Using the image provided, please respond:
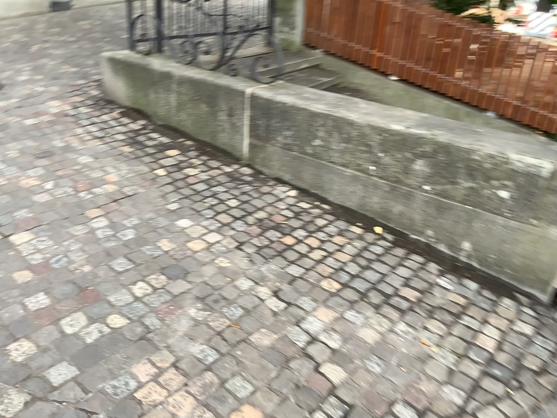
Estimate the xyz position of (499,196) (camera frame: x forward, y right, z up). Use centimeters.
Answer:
(256, 116, 7)

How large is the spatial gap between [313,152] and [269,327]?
1402 millimetres

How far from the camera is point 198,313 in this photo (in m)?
2.11

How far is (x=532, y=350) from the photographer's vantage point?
222 centimetres

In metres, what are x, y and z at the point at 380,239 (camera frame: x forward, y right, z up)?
(2.93, 0.61, -0.19)

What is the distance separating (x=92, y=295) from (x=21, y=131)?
6.29 ft

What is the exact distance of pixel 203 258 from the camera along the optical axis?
8.18 feet

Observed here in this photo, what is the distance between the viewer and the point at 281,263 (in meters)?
2.56

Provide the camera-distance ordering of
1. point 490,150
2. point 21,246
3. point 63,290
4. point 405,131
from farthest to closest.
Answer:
point 405,131, point 490,150, point 21,246, point 63,290

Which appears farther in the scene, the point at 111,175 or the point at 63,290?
the point at 111,175

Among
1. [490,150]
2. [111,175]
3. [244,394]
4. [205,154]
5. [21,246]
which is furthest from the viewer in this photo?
[205,154]

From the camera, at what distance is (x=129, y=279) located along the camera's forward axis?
225cm

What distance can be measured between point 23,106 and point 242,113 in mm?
1878

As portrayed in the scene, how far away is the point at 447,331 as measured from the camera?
7.37 feet

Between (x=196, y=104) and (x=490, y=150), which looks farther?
(x=196, y=104)

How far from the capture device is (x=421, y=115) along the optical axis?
2.97 m

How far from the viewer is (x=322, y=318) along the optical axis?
2.20m

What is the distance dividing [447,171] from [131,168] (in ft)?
6.57

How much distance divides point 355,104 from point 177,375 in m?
2.02

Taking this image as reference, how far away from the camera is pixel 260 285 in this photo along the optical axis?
235 cm

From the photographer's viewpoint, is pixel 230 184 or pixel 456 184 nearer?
pixel 456 184

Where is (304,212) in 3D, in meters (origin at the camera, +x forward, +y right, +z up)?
(3.08, 0.16, -0.02)

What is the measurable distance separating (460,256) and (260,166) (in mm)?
1461
